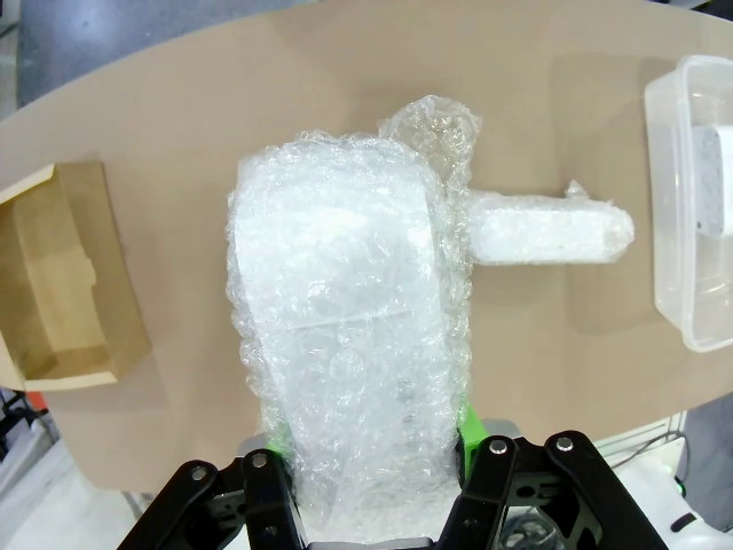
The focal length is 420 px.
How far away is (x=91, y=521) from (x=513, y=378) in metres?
1.820

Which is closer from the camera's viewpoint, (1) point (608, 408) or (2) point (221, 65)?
(2) point (221, 65)

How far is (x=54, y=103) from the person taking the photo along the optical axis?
0.385 m

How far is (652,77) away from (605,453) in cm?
66.7

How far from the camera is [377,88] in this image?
39.5 cm

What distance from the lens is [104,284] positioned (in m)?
0.389

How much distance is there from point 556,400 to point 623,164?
306mm

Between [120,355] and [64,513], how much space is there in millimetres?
1466

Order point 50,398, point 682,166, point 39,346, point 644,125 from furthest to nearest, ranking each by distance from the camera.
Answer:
point 50,398 → point 39,346 → point 644,125 → point 682,166

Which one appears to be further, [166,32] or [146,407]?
[166,32]

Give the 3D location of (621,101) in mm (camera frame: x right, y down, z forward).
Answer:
(292, -209, 393)

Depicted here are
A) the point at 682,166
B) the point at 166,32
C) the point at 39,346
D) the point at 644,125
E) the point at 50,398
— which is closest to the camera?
the point at 682,166

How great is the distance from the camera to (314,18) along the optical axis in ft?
1.228

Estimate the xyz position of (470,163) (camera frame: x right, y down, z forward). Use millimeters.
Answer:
(104, -123, 415)

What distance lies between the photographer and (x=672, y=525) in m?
0.501

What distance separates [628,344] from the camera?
0.471 meters

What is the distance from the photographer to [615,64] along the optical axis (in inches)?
15.01

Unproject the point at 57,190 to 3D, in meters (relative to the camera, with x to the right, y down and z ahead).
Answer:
(-0.395, -0.114, 0.413)

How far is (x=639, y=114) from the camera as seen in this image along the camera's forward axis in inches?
15.59

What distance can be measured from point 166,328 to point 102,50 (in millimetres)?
1377

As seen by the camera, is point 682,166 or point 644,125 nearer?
point 682,166

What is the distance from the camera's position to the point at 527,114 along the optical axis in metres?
0.401

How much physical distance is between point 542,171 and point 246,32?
0.352m
